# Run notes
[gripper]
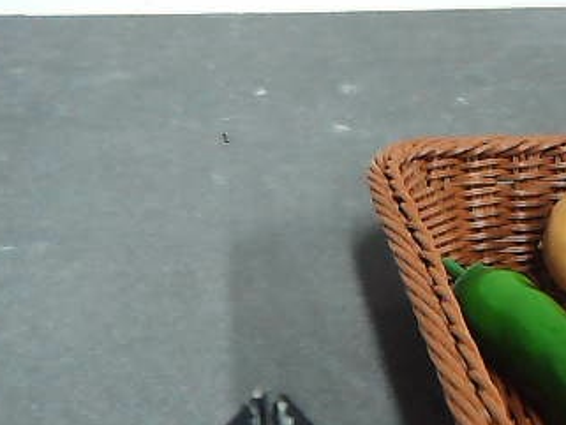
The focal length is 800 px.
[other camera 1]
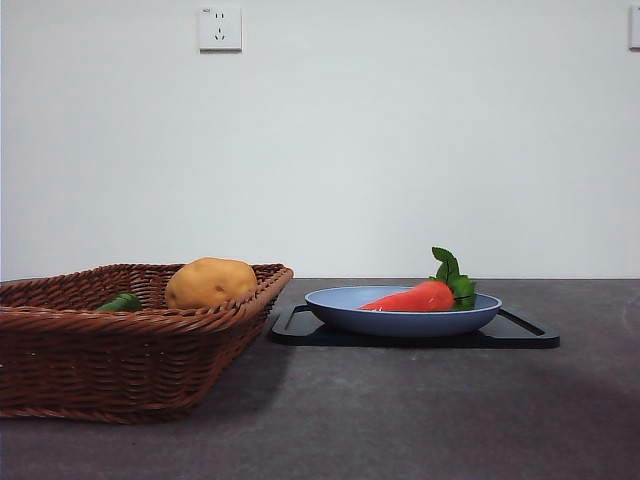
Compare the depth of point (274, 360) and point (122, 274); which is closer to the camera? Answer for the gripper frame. point (274, 360)
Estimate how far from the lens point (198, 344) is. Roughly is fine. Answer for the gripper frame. 0.33 m
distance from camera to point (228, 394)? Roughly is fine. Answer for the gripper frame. 0.30 m
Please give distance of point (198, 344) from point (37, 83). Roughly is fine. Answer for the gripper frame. 0.33 m
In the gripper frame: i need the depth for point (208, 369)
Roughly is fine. 0.32 m
